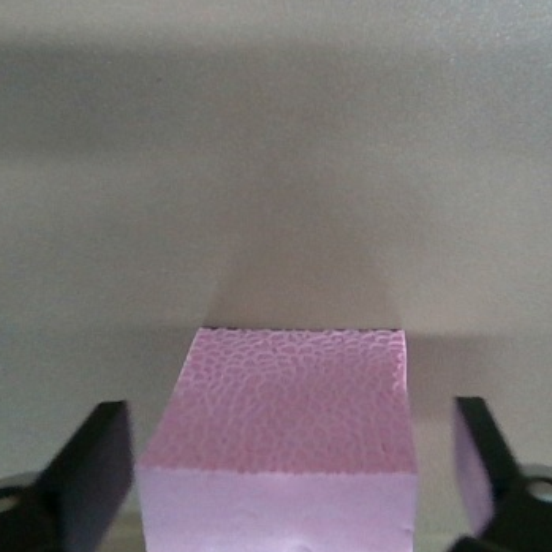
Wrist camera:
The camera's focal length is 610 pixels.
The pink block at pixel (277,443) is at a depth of 5 inches.
